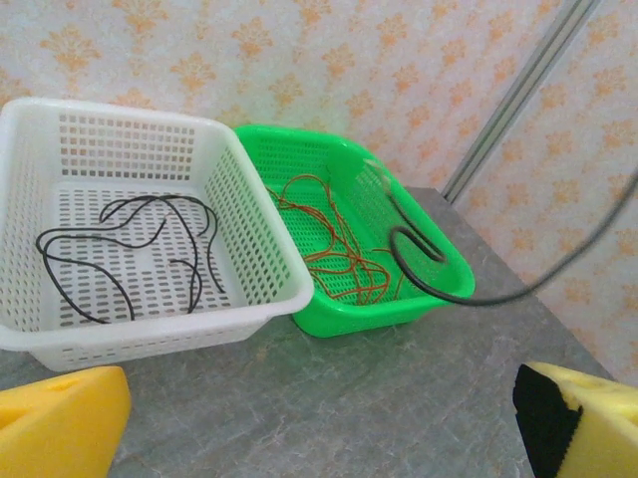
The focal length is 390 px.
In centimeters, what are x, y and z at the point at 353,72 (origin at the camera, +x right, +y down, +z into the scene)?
(6.3, -27.2, 63.2)

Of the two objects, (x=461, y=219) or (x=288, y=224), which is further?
(x=461, y=219)

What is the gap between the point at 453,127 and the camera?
813 mm

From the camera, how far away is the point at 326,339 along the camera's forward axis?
18.74 inches

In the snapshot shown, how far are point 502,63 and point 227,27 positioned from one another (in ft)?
1.738

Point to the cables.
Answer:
(131, 244)

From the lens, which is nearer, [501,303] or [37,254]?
[37,254]

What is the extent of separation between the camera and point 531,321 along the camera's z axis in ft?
2.155

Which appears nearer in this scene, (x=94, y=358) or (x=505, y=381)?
(x=94, y=358)

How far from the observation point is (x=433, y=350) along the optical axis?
0.527 metres

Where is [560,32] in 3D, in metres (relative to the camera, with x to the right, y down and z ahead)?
(0.452, -0.381, 0.712)

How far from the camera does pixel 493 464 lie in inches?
16.84

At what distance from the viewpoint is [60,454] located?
0.072 m

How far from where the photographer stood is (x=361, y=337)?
498mm

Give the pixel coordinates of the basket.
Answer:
(399, 314)

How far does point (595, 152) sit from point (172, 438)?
0.791 m

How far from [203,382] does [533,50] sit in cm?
81.9

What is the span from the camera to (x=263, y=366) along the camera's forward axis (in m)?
0.419

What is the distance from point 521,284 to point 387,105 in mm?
420
